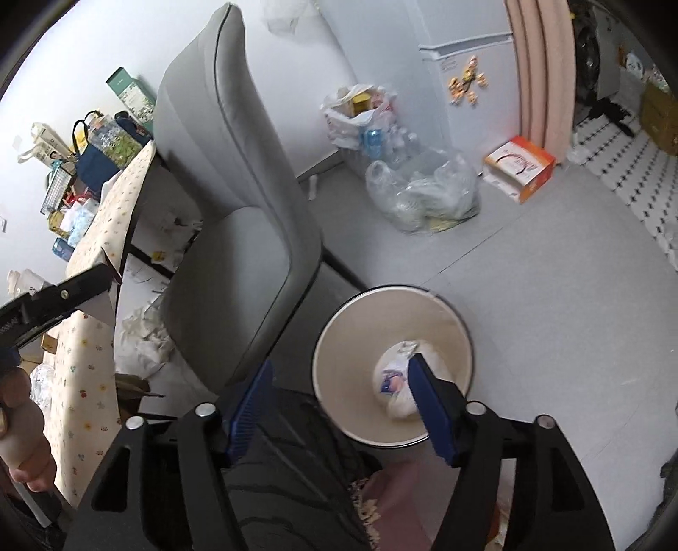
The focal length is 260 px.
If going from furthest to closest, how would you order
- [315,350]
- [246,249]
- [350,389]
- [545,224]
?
1. [545,224]
2. [246,249]
3. [350,389]
4. [315,350]

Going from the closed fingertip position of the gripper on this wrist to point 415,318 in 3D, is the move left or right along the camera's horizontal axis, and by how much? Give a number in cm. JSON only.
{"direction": "right", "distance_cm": 13.5}

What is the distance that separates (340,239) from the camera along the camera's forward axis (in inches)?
40.22

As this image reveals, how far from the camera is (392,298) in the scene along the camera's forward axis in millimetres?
412

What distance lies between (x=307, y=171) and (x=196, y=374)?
1.08m

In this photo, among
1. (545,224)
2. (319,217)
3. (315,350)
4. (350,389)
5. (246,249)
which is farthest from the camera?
(319,217)

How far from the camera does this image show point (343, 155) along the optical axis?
1.12 meters

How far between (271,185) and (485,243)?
2.397ft

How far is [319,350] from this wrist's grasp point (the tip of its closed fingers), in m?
0.28

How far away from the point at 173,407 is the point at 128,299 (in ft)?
2.12

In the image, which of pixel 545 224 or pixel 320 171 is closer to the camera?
pixel 545 224

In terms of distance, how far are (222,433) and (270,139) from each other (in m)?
0.36

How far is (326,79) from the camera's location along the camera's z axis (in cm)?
84.3

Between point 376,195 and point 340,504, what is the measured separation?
2.675 feet

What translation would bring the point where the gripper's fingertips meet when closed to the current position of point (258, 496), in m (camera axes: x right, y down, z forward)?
(-0.075, 0.153, 0.046)

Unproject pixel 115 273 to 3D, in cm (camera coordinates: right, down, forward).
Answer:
(-27.9, -2.1, 23.5)

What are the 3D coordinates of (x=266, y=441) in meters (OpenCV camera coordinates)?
(-0.078, 0.163, 0.239)

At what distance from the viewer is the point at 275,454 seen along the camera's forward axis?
8.92 inches

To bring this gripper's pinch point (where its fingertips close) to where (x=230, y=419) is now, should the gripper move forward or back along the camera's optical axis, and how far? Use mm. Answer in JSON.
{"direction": "back", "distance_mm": 57}

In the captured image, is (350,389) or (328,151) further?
(328,151)

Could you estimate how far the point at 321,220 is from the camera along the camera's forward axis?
110.9cm

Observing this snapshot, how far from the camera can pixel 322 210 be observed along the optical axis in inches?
44.63

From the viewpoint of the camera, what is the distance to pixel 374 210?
1.01 m

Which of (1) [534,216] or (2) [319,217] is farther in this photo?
(2) [319,217]

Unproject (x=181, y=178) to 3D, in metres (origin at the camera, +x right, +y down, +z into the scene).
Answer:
(-0.427, -0.304, 0.562)

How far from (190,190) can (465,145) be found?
0.88 m

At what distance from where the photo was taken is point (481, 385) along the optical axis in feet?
2.02
